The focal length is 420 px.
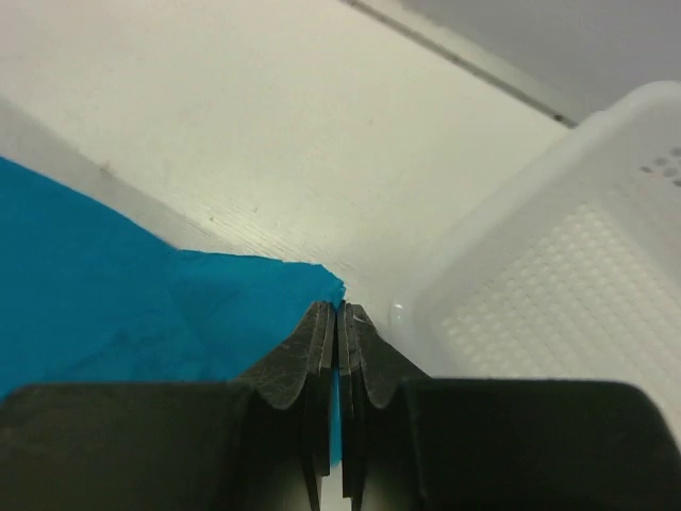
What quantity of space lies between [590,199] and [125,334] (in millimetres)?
417

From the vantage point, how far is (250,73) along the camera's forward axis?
0.407 m

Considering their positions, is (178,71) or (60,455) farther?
(178,71)

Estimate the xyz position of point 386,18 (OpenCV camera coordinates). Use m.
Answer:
(0.050, -0.242, 0.427)

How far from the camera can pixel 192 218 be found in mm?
378

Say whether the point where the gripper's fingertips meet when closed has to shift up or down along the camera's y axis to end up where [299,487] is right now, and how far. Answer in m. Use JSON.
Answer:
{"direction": "down", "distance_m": 0.018}

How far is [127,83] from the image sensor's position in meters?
0.405

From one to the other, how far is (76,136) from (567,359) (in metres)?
0.489

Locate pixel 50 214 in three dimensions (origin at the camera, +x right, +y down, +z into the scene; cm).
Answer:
(-25.6, -3.5, 36.9)

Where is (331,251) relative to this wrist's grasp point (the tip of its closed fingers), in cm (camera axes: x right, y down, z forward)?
(-0.3, -2.1, 22.2)

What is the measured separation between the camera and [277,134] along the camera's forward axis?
15.50 inches

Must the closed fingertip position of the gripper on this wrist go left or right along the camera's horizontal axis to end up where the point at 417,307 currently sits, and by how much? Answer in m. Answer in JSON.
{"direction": "right", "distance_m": 0.053}

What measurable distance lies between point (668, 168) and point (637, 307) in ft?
0.391

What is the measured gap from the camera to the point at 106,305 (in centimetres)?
35.7

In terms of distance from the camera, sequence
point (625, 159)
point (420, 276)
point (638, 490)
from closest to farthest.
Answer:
point (638, 490) < point (420, 276) < point (625, 159)

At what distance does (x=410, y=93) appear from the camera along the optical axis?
0.402 metres

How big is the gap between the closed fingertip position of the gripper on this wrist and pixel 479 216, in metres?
0.170

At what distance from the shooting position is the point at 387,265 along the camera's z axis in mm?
368

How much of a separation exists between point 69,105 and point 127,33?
3.66 inches

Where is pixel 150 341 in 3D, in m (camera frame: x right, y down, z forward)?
(-0.157, 0.073, 0.349)

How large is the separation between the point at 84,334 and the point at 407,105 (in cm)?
35.4

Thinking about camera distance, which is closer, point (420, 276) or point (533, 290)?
point (420, 276)

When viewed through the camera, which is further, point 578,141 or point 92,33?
point 92,33

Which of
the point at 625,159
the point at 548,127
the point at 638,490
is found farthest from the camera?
the point at 548,127

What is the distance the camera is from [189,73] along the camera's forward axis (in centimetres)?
40.7

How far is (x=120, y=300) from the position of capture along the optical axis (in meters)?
0.357

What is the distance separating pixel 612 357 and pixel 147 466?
1.358 feet
